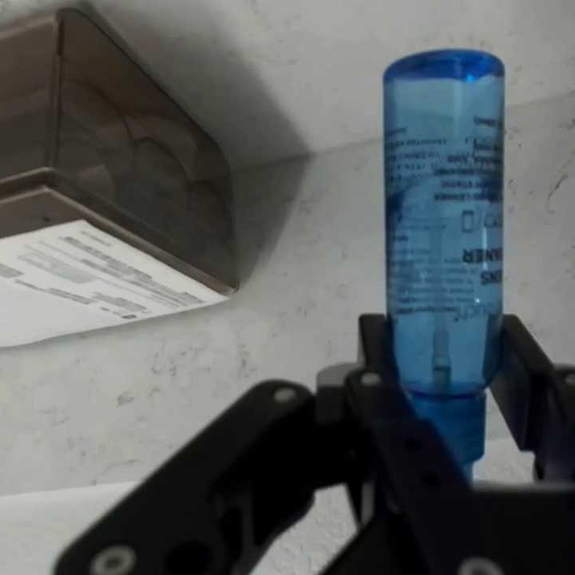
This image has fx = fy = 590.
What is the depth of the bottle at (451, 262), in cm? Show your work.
True size ≈ 2.9 cm
Opposite edges: (386, 262), (501, 263)
Apparent size = √((501 - 386)² + (263 - 262)²) = 115 px
Distance = focal length · true size / apparent size = 590 · 2.9 / 115 = 14.9 cm
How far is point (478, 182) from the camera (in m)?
0.145
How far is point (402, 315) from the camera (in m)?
0.152
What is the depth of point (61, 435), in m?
0.307
